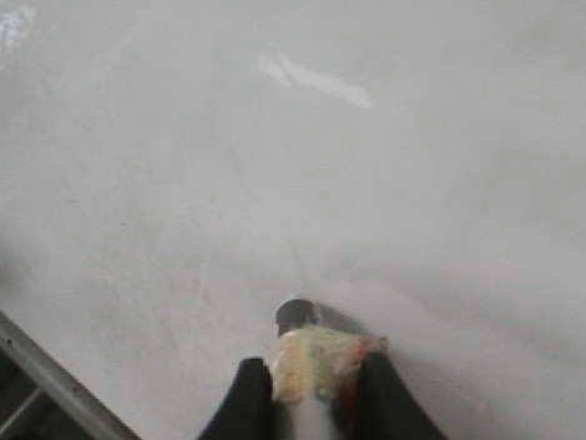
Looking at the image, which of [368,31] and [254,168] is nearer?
[368,31]

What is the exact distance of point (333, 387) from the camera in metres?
0.097

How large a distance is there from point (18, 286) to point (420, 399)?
10.10 inches

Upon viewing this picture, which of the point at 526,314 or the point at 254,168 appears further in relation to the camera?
the point at 254,168

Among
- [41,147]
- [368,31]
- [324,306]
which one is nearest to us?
[368,31]

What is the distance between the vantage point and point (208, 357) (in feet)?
0.897

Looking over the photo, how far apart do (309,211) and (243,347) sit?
7.0 cm

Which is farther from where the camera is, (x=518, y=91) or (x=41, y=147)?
(x=41, y=147)

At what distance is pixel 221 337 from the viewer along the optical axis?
268 millimetres

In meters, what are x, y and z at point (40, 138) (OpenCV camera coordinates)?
(-0.135, -0.043, 0.334)

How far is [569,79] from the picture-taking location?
17.6 centimetres

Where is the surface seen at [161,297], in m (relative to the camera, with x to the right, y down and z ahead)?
(-0.062, 0.036, 0.287)

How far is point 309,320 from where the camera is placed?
22.3 centimetres

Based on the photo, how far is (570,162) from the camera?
17.9cm

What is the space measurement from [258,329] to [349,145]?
8.8 centimetres

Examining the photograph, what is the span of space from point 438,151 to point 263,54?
8.1cm

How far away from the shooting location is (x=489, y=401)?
203mm

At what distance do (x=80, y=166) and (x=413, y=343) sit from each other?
19.3 centimetres

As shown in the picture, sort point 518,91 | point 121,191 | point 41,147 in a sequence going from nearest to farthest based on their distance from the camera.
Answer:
1. point 518,91
2. point 121,191
3. point 41,147

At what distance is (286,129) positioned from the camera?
0.772 feet

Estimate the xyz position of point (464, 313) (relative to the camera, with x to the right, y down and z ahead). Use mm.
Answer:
(58, 31, 204)

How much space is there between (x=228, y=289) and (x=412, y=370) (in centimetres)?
8.7

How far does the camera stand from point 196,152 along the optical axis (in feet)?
0.868
